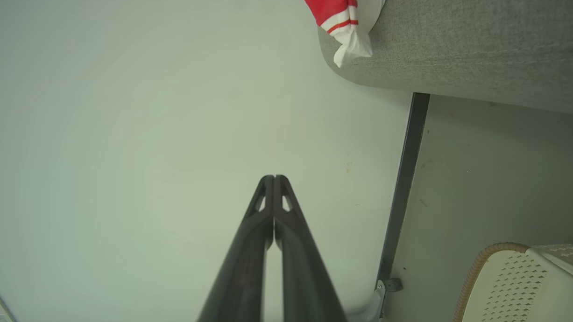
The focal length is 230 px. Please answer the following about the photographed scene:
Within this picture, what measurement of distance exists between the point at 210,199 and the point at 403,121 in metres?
0.541

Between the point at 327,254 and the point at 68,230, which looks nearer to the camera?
the point at 68,230

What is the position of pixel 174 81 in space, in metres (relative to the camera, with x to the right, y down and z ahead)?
(-0.239, -0.171, 0.477)

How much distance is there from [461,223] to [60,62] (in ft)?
3.140

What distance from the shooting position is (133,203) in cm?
56.9

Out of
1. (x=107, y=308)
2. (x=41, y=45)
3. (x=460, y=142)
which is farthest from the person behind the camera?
(x=107, y=308)

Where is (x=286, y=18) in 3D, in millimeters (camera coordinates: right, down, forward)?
(0, -285, 447)

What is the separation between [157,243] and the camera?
2.022 feet

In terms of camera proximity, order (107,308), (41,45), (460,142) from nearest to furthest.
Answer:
1. (41,45)
2. (460,142)
3. (107,308)

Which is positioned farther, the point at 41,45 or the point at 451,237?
the point at 451,237

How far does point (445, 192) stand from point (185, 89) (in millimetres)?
696

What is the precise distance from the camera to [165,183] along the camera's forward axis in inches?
22.08

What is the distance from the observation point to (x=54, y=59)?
0.410 meters

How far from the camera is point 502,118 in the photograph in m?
0.435

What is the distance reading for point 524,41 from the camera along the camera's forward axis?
12.8 centimetres

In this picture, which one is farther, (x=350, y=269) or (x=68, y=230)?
(x=350, y=269)

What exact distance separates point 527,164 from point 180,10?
0.706 meters

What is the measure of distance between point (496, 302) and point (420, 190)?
37.4 cm

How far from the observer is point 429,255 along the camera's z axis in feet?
2.254

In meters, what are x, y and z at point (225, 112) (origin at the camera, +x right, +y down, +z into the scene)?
(-0.141, -0.112, 0.523)

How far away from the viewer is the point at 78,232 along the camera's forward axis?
561 mm

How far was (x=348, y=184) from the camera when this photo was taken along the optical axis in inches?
26.00

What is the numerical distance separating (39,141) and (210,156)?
0.360 m
